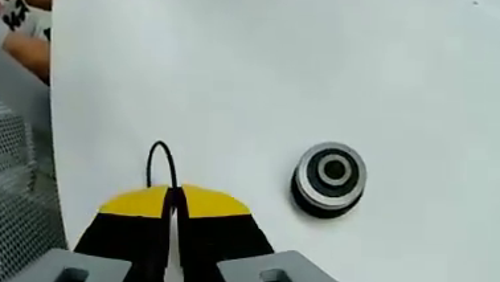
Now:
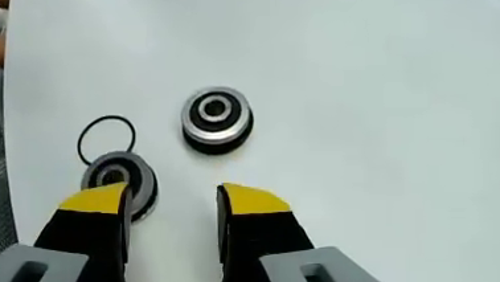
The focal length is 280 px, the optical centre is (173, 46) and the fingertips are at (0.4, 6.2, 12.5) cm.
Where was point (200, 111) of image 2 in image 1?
[320, 172]
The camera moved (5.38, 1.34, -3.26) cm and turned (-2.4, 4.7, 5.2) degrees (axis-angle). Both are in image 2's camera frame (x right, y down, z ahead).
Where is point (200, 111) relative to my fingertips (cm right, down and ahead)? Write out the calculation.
In image 1: (320, 172)
Lens distortion: too large to triangulate
Depth ≈ 16.3 cm
Right of the camera = (x − centre x) × depth / focal length = (200 − 173) × 16.3 / 280 = 1.6 cm
Down from the camera = (y − centre y) × depth / focal length = (111 − 46) × 16.3 / 280 = 3.8 cm
Offset = (right, down, depth) − fingertips = (1.6, 3.8, 16.3) − (0.4, 6.2, 12.5) = (1.2, -2.4, 3.8) cm
Would the fingertips close on that exact spot? no
